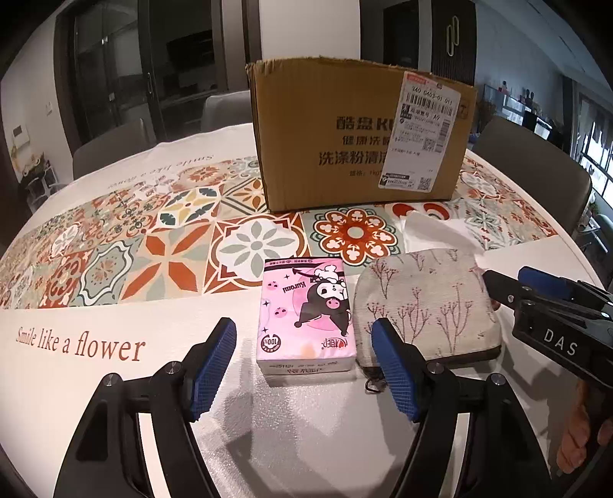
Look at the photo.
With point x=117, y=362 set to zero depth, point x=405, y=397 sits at -5.8 cm.
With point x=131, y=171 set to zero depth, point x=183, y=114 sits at 208.3 cm.
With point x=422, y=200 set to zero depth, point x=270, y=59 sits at -12.3 cm.
